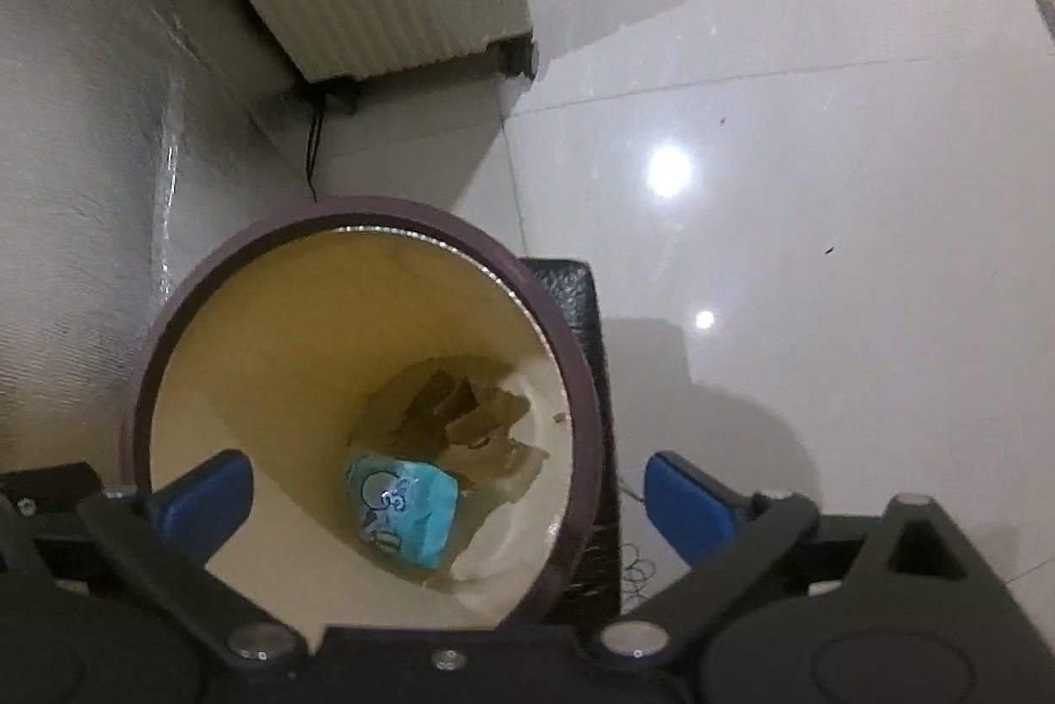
How far is the round bin from where the picture was taken? -> 40.0 cm
Edge to edge, how wide is the blue wrapper at pixel (404, 500)? -> 8.4 cm
Distance of the blue wrapper at pixel (404, 500) from the lens? -> 46.2 cm
